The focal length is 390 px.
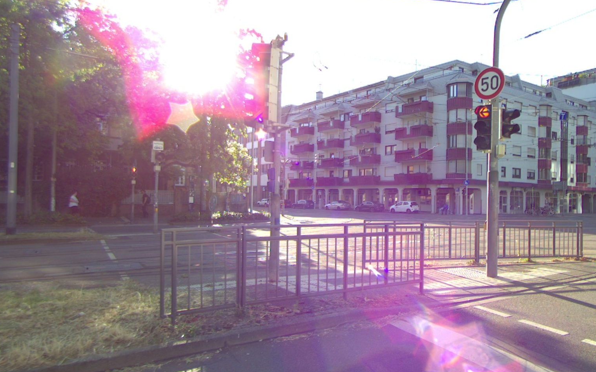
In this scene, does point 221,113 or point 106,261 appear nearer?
point 106,261

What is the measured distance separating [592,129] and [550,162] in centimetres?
1429

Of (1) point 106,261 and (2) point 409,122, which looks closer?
(1) point 106,261

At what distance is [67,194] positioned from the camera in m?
21.9

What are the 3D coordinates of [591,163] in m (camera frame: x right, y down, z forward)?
(47.08, -3.45, 59.49)

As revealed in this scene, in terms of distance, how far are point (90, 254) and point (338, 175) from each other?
49.2m

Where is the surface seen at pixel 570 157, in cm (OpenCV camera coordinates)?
(4123, -409, 5615)

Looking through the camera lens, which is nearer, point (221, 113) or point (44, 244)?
point (44, 244)

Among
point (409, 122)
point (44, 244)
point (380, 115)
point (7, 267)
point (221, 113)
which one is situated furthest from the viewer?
point (380, 115)

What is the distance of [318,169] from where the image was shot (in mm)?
62732

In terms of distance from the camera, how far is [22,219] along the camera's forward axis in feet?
63.1

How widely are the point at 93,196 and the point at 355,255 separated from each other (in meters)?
20.7

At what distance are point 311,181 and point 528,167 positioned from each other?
104 feet

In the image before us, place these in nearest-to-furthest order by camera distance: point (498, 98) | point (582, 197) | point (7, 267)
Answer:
point (498, 98), point (7, 267), point (582, 197)

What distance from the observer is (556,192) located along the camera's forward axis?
177 feet

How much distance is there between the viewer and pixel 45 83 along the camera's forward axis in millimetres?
22259

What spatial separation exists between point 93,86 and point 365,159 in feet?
121

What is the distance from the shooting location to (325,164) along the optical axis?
61314mm

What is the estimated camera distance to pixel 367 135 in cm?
5186

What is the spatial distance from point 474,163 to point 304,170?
2959 centimetres

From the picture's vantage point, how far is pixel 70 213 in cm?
2055

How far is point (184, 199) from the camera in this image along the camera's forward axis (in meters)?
28.7

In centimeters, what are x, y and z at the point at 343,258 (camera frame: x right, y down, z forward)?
(111, 167, 918)
